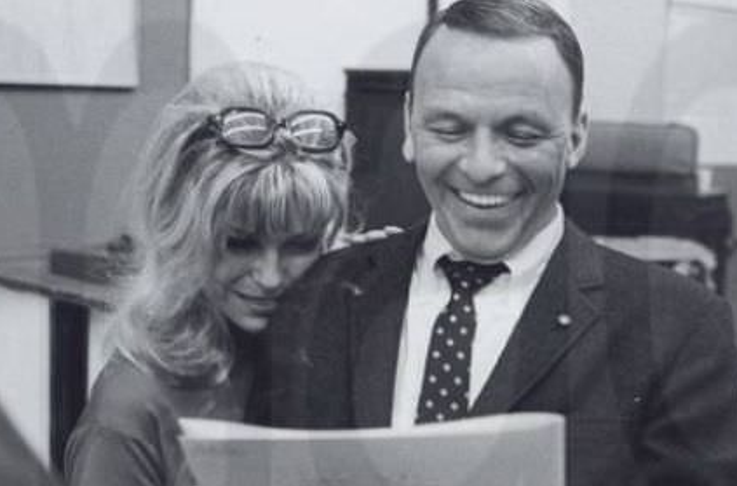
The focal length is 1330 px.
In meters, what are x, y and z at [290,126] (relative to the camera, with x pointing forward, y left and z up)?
(1.49, 0.09, 0.13)

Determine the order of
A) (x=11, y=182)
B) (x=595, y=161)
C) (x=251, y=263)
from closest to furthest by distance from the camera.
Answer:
(x=251, y=263), (x=11, y=182), (x=595, y=161)

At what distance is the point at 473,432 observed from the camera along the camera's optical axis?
2.50ft

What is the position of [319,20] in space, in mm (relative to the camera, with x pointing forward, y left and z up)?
(3941, 141, 651)

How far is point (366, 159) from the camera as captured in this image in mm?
3013

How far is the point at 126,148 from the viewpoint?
3453 millimetres

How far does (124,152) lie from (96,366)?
105cm

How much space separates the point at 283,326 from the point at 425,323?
0.19 m

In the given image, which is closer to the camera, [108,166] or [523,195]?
[523,195]

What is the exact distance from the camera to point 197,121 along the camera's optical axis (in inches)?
58.9

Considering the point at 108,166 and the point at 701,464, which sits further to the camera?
the point at 108,166

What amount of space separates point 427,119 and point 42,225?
208cm

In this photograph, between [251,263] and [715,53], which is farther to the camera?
[715,53]

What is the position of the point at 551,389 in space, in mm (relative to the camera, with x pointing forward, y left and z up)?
(1292, -179, -143)

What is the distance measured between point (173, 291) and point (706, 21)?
4.76 metres

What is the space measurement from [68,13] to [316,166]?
1884mm

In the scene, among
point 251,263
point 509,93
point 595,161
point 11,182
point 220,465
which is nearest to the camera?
point 220,465

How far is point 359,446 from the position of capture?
0.79m

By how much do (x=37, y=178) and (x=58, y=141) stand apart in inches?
4.2

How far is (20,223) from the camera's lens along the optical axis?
313 centimetres

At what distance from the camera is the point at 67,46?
3235 millimetres

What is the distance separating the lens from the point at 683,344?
1.30m

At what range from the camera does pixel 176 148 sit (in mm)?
1504
